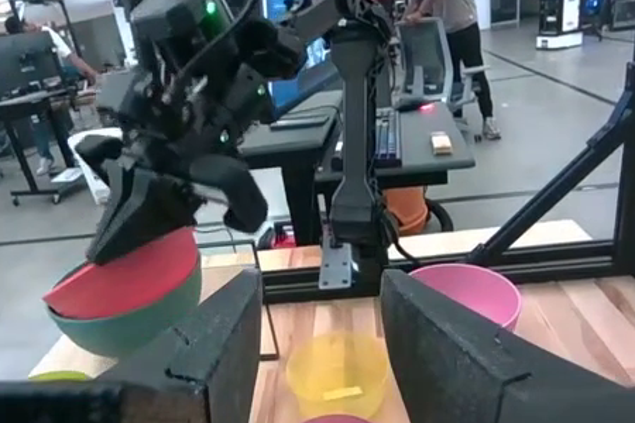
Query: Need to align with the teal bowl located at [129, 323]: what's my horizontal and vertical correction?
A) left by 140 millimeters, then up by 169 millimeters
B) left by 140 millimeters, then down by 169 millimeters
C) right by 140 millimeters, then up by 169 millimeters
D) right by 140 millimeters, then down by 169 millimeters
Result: B) left by 140 millimeters, then down by 169 millimeters
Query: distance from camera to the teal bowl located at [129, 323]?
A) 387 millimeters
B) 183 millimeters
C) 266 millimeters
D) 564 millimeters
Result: A) 387 millimeters
